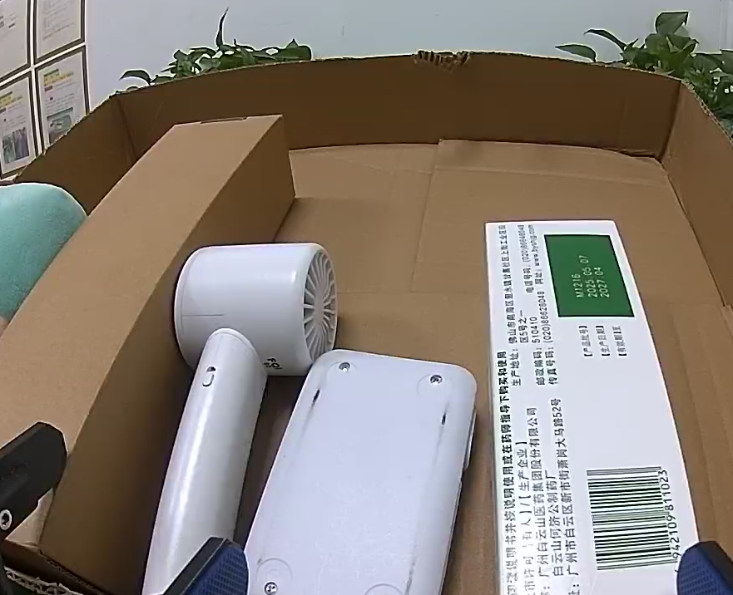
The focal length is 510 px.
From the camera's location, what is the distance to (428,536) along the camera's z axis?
13.5cm

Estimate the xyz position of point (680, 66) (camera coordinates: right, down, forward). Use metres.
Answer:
(0.610, -0.516, 0.839)

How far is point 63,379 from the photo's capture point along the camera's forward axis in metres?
0.162

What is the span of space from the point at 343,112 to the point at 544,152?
0.506 ft

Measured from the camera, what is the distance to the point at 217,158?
271 mm

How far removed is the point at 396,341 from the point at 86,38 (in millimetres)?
1699

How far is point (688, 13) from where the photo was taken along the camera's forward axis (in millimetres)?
935

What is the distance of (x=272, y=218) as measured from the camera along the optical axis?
0.306 metres

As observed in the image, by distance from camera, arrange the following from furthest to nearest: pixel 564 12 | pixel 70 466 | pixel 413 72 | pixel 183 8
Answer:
pixel 183 8
pixel 564 12
pixel 413 72
pixel 70 466

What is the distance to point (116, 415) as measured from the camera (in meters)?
0.163

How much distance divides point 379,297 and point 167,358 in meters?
0.111

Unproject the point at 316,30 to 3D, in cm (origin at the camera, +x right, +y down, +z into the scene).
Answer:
(-15.5, -69.7, 119.7)

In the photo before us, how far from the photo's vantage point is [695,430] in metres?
0.177

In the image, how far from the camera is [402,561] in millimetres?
130

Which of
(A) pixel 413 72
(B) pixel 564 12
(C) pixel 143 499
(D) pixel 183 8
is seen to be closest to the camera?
(C) pixel 143 499

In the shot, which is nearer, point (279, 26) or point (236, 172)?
point (236, 172)

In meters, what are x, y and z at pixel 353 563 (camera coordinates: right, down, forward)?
(-0.006, 0.075, 0.132)

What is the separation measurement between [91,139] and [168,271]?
24.6 centimetres

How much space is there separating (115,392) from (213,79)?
0.289 meters

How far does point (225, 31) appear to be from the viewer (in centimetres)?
124.6

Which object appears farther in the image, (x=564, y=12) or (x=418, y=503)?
(x=564, y=12)

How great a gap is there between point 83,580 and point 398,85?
350mm

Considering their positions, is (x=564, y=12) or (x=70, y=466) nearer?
(x=70, y=466)
